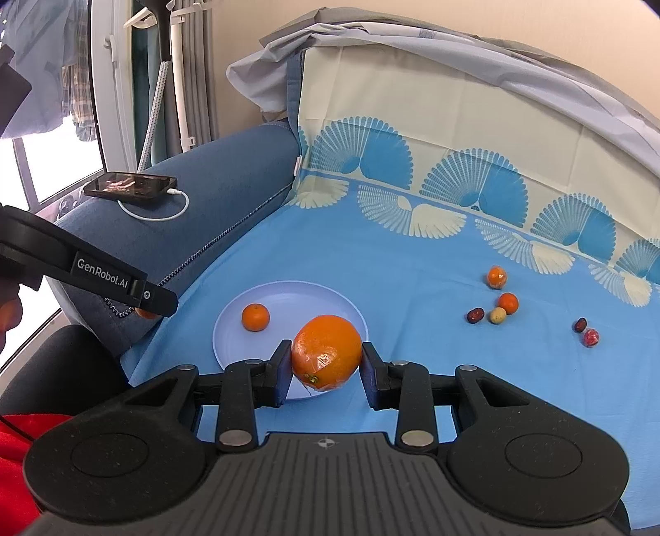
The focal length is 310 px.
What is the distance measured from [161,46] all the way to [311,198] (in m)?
0.632

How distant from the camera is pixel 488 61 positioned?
486 millimetres

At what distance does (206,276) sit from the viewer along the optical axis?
1.538ft

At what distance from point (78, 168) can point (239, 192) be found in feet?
6.857

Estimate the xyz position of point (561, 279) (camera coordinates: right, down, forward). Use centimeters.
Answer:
(49.9, 0.5, 52.3)

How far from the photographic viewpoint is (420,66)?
57.2cm

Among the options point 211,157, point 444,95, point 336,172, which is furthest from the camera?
point 336,172

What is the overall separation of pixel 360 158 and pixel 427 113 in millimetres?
202

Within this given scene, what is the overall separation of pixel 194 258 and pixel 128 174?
190 millimetres

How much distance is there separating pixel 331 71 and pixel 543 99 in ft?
1.699

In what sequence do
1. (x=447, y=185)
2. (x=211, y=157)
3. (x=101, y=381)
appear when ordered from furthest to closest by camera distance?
(x=447, y=185)
(x=211, y=157)
(x=101, y=381)

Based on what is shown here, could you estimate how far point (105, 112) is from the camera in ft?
2.601

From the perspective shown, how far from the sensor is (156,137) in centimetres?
78.7

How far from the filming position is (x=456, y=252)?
1.920 feet

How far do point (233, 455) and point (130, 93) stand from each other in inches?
45.97

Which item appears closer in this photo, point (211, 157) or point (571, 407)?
point (571, 407)

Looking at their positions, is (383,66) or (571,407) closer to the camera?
(571,407)

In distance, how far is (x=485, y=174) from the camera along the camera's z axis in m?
0.632

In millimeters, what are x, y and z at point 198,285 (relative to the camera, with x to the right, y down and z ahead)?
(-198, 13, 447)

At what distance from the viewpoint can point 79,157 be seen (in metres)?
1.592

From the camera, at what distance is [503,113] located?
0.551 meters

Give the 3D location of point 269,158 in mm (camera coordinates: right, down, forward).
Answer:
(-131, -265, 645)
